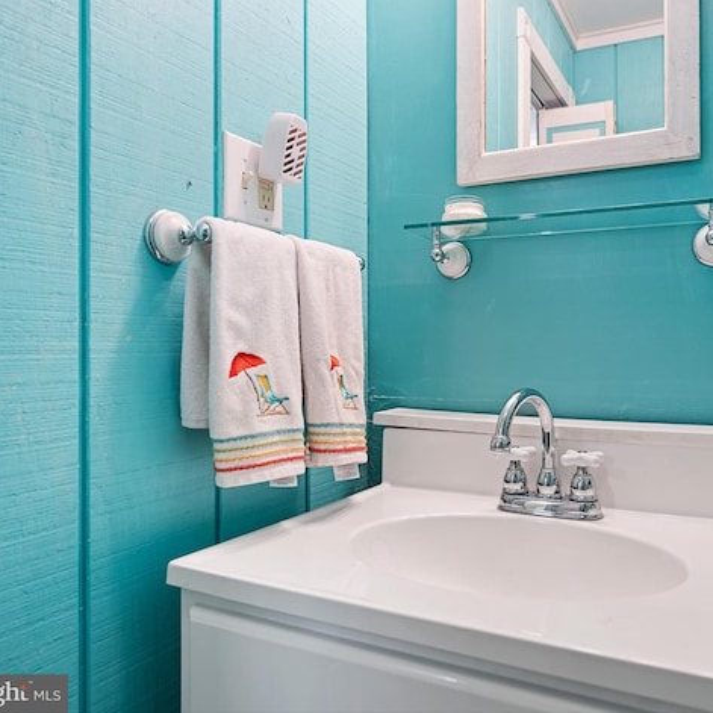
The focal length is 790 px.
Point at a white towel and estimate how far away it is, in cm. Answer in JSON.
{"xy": [244, 354], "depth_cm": 93.9}
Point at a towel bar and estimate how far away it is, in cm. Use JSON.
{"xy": [180, 235], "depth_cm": 93.7}
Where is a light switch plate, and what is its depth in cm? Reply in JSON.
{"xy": [247, 185], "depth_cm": 104.9}
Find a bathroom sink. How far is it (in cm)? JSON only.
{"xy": [518, 556], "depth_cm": 104.2}
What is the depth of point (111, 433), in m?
0.878
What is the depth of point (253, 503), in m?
1.078
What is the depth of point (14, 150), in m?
0.790
